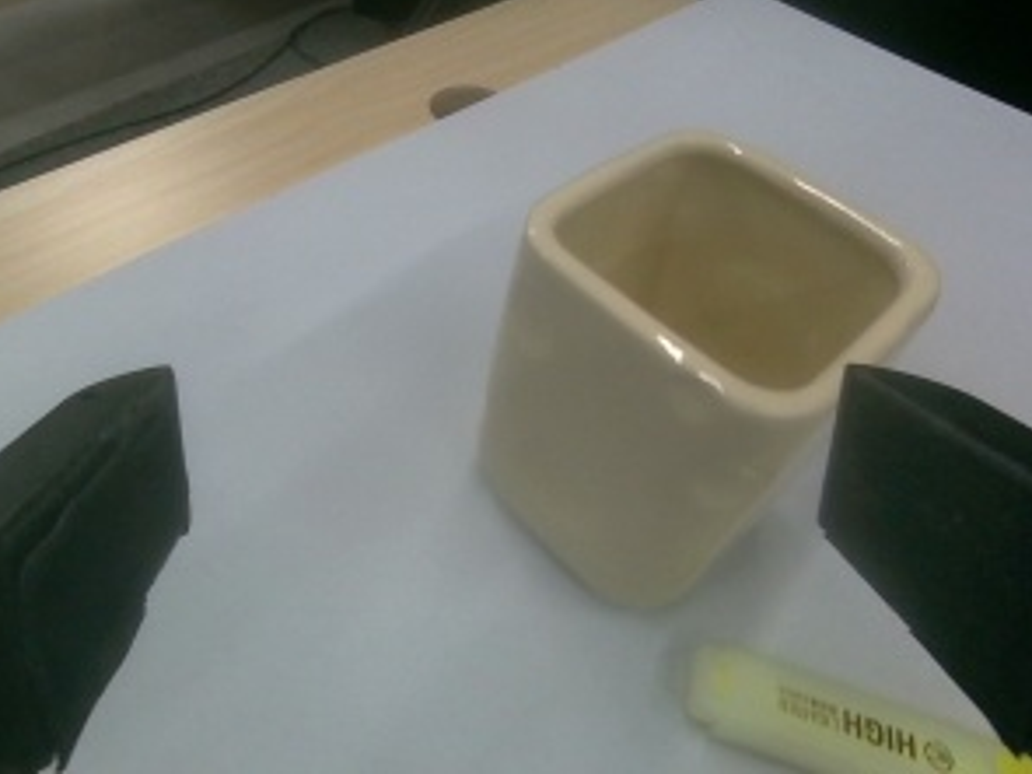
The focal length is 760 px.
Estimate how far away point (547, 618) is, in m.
0.228
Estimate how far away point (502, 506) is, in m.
0.251
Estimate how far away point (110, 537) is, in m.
0.075
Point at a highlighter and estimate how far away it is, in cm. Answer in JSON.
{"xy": [823, 726], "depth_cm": 20.1}
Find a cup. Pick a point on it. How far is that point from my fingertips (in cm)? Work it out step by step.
Where the fingertips would meet: pixel (495, 404), depth ≈ 11.4 cm
Cup: pixel (683, 369), depth ≈ 15.4 cm
Ahead = object depth − fingertip depth = 15.4 − 11.4 = 4.0 cm
Right of the fingertips ≈ 4.2 cm
Down from the fingertips ≈ -0.4 cm
Distance = √(ahead² + right² + down²) = √(4.0² + 4.2² + (-0.4)²) = 5.8 cm
